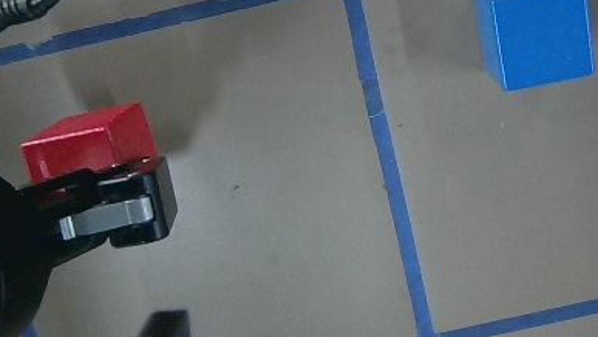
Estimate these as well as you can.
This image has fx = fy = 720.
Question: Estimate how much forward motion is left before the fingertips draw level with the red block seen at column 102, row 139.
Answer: 201 millimetres

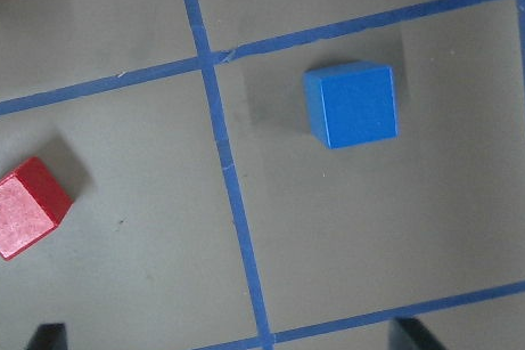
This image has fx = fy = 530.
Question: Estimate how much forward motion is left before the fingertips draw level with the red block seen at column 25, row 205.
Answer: 210 millimetres

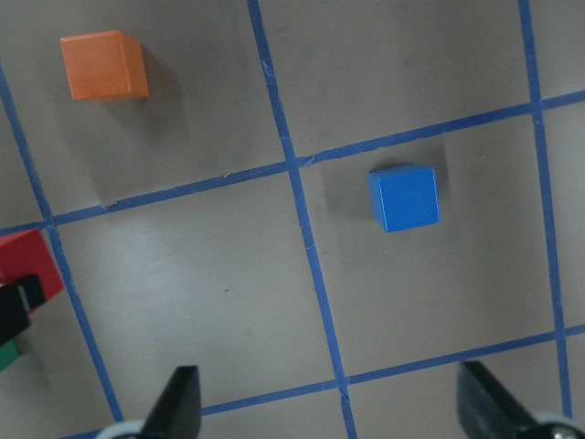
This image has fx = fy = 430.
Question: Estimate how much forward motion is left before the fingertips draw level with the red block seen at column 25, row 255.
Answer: 163 millimetres

